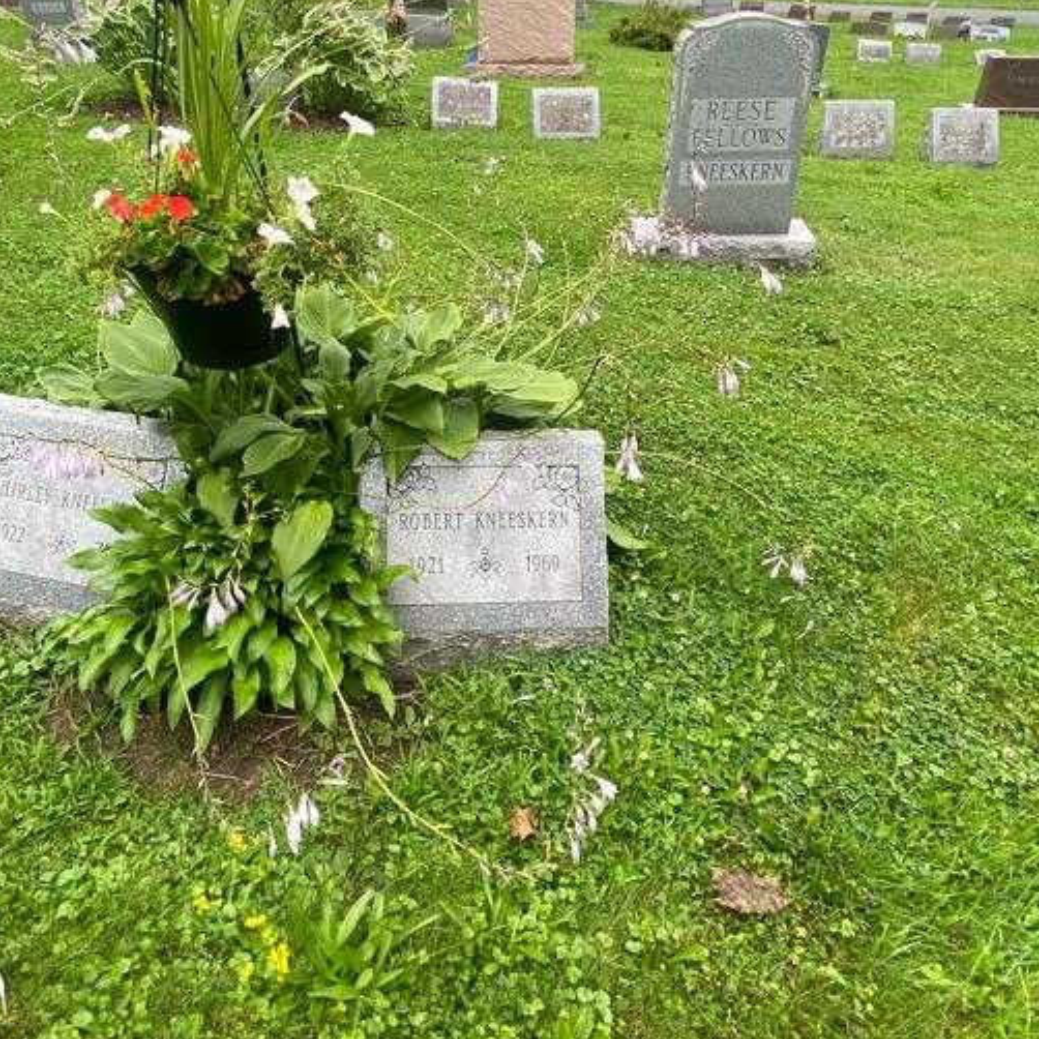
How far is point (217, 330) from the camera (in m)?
2.166
